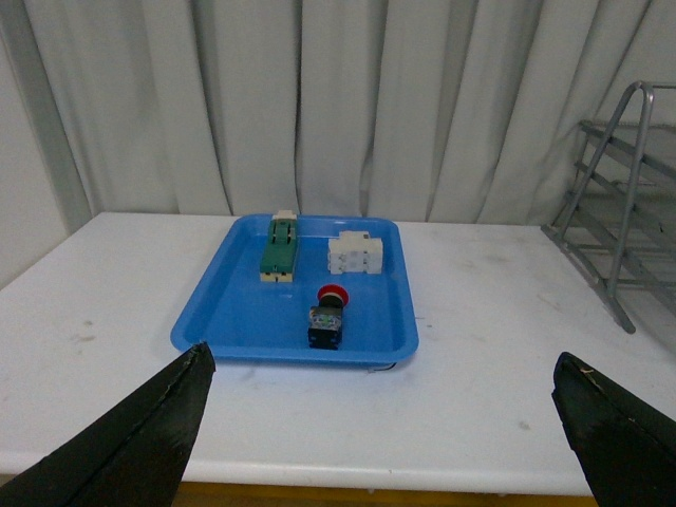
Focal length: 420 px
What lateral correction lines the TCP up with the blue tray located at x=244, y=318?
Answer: It comes to 12 cm left.
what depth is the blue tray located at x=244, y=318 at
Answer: Roughly 51 cm from the viewpoint.
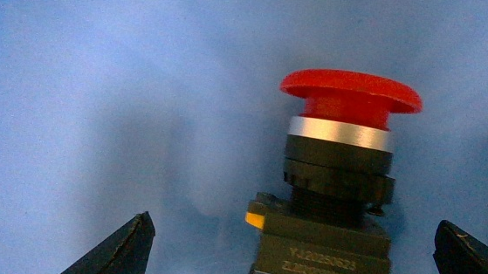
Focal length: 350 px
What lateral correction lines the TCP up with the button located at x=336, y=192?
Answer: It comes to 1 cm right.
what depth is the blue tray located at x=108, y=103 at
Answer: Roughly 13 cm from the viewpoint.
